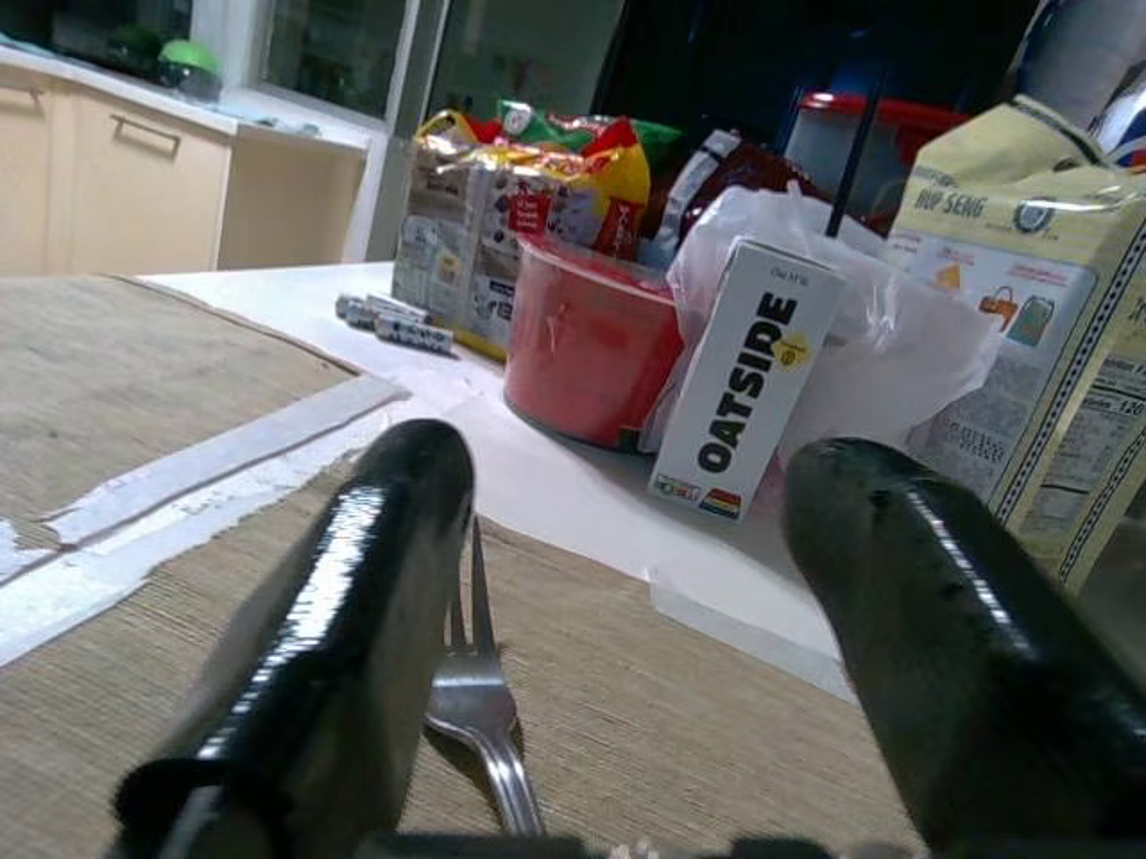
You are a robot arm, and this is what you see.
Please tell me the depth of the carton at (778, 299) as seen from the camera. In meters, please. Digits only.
0.289
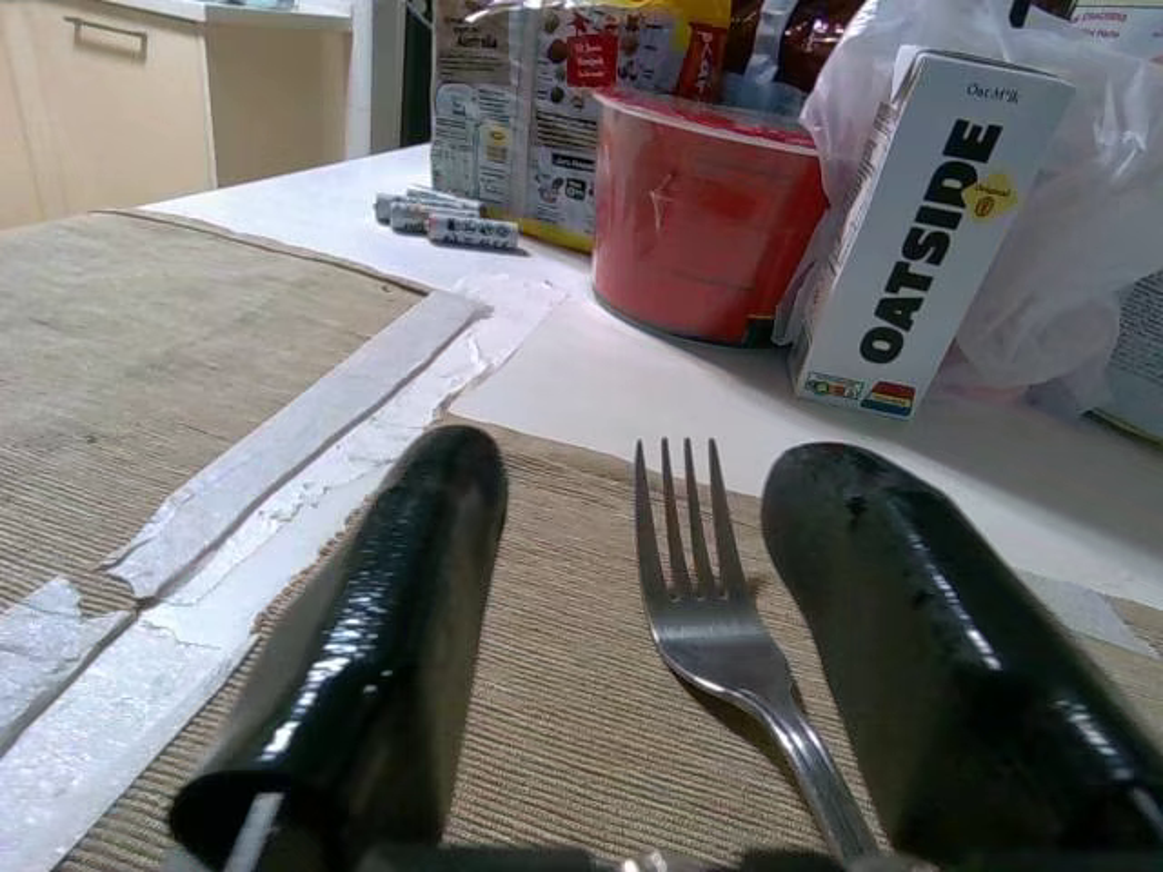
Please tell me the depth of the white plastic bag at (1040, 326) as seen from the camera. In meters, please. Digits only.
0.256
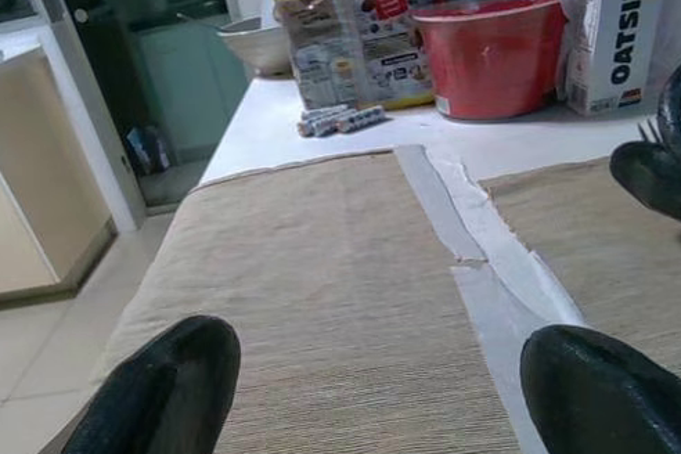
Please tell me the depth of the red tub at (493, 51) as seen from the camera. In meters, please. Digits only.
0.426
